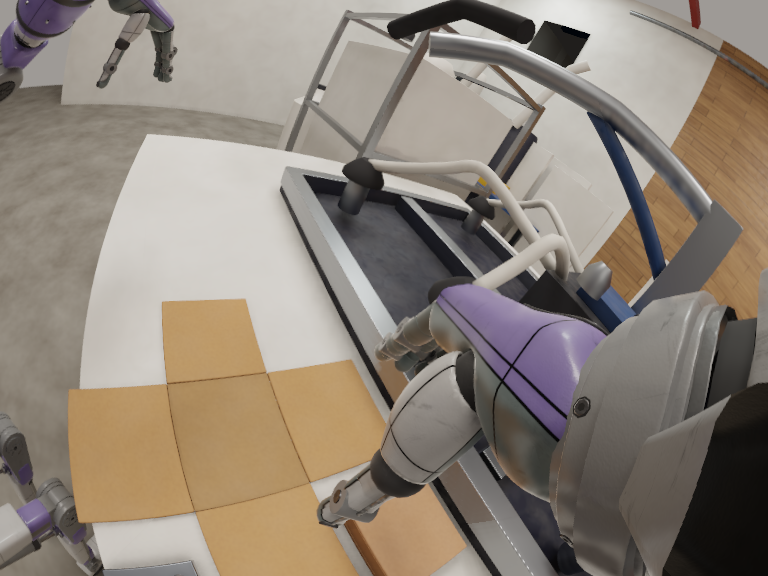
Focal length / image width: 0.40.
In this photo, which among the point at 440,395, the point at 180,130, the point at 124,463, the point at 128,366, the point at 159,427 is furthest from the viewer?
the point at 180,130

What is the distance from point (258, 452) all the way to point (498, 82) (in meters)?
5.486

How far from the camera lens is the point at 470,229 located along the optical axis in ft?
3.497

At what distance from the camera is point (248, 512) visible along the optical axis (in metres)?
0.242

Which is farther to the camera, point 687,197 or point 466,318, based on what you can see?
point 687,197

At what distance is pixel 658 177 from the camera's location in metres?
2.406

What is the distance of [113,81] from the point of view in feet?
7.176

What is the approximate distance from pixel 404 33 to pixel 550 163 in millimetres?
3228

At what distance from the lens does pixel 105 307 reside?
31.6 centimetres

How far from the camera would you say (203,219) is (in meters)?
0.558

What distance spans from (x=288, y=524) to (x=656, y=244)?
844mm

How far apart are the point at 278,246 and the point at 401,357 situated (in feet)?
1.611

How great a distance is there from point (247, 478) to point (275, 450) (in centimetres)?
5.1

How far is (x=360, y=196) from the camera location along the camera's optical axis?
72.4 centimetres

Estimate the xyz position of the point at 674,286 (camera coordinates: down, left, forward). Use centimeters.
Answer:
(-0.3, -65.0, 46.9)

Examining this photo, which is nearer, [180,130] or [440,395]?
[440,395]

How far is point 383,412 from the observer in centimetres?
43.1

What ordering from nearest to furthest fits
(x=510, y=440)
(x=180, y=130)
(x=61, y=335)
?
1. (x=510, y=440)
2. (x=61, y=335)
3. (x=180, y=130)

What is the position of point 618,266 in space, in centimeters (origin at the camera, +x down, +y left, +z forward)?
(-25.7, -280.6, 292.9)

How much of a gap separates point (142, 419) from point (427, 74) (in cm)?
162.1

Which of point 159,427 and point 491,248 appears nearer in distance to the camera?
point 159,427

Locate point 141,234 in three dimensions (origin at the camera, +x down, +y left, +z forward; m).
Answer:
(-0.100, 0.453, 0.444)

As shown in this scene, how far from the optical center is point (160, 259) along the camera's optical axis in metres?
0.431
